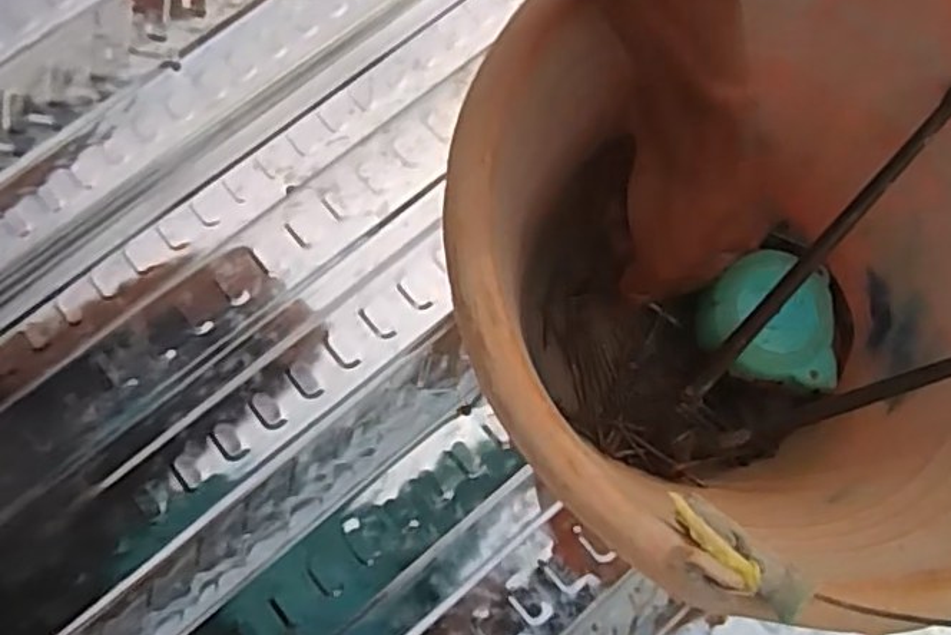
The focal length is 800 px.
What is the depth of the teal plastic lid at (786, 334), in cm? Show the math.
Opposite edges: (694, 315), (835, 315)
Actual size ~ 7.8 cm
Size in the image = 835 - 694 = 141 px
Distance = focal length * actual size / size in the image = 800 * 7.8 / 141 = 44.3 cm
